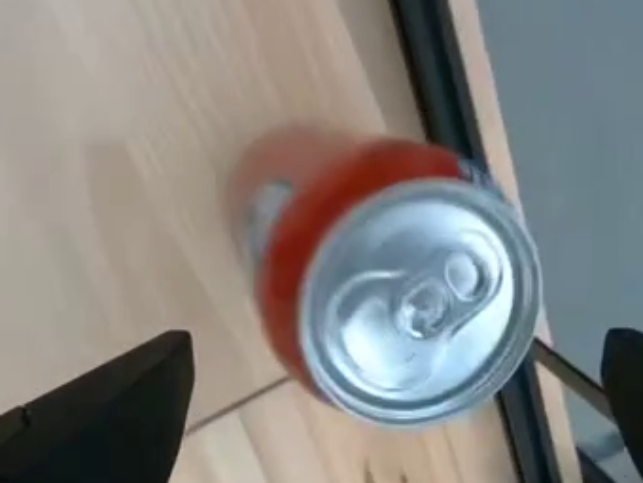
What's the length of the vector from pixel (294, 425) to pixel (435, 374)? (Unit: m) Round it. 0.19 m
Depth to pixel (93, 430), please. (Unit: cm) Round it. 7 cm
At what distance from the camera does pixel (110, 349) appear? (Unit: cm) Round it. 24 cm
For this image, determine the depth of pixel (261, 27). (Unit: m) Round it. 0.22 m
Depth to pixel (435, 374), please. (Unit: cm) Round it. 13 cm
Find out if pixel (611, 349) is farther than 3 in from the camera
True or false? true
